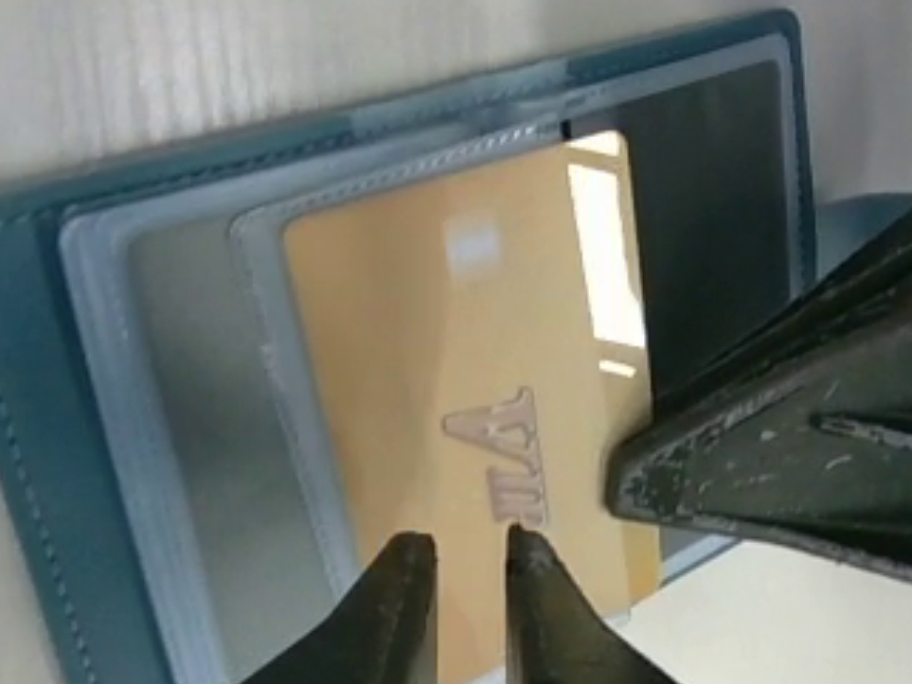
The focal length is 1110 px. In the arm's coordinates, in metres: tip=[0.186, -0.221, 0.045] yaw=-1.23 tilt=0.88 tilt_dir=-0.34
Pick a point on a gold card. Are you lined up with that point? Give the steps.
Gold card: pixel (467, 302)
Where the gripper would land if it went straight down: (363, 509)
Offset right in the image ≈ 0.017 m
Offset up in the image ≈ 0.031 m
Image right, in the arm's axes = (cos(yaw), sin(yaw)) = (cos(-1.23), sin(-1.23)) = (0.334, -0.942)
Image up, in the arm's axes = (-sin(yaw), cos(yaw)) = (0.942, 0.334)
Move = offset right · image right + offset up · image up = 0.017 · (0.334, -0.942) + 0.031 · (0.942, 0.334) = (0.035, -0.006) m
Target = tip + move = (0.186, -0.221) + (0.035, -0.006) = (0.221, -0.227) m
Length of the move = √(0.035² + (-0.006)²) = 0.036 m
Lined up (within 0.02 m)? 0.036 ≥ 0.02, so no
